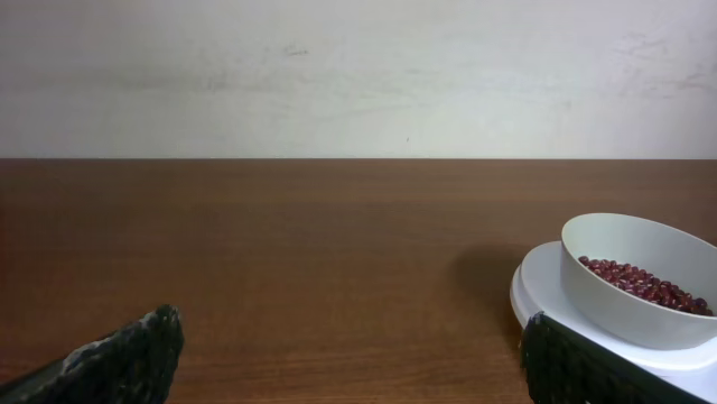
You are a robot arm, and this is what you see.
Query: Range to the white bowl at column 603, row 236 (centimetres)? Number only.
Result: 32.3
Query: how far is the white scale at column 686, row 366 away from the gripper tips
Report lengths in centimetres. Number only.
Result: 28.5
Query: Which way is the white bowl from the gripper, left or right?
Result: right
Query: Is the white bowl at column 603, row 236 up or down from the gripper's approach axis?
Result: down
